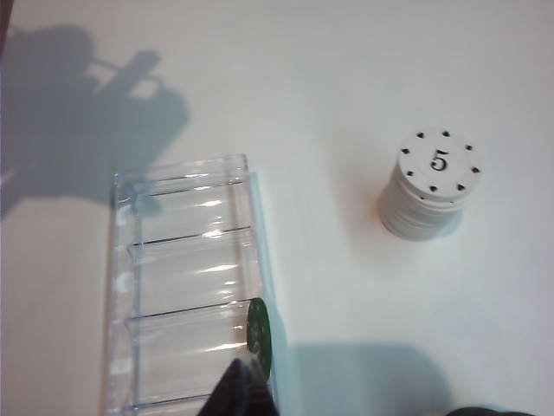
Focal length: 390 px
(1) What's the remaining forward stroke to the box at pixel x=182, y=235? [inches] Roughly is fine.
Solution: 5in.
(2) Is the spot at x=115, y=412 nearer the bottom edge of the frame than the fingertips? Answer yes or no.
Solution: Yes.
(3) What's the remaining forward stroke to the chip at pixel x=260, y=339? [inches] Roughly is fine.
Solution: 2in.
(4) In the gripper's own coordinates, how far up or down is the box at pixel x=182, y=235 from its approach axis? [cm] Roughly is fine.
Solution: Down 5cm.
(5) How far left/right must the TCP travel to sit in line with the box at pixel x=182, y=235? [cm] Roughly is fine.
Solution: Left 5cm.
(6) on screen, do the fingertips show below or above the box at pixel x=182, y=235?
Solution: Below.
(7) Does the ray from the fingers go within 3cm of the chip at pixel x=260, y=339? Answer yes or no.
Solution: No.
